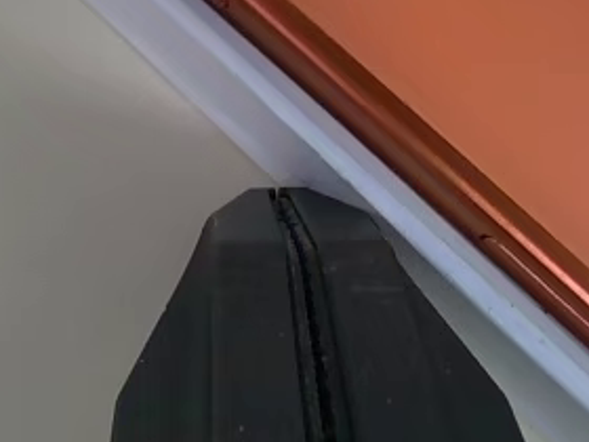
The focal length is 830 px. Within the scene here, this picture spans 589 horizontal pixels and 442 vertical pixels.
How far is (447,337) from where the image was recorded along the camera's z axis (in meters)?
0.069

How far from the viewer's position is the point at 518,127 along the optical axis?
0.089m

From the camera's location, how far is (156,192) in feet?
0.334

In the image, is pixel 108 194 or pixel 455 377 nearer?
pixel 455 377

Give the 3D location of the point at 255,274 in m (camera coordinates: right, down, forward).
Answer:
(-0.003, 0.005, 0.072)

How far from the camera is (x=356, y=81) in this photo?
0.086m

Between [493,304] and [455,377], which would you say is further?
[493,304]

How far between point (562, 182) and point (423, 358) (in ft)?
0.106

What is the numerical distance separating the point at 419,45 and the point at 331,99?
11 millimetres

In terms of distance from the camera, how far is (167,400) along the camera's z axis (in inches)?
2.44

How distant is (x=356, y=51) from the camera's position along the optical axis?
0.285 feet

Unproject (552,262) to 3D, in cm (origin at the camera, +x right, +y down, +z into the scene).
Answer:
(2.6, 0.4, 8.7)

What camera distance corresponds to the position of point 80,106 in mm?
102

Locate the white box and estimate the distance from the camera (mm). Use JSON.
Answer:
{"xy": [160, 34], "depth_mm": 93}

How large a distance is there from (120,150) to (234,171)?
0.047ft

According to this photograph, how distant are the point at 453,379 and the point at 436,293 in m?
0.027

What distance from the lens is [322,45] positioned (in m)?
0.086
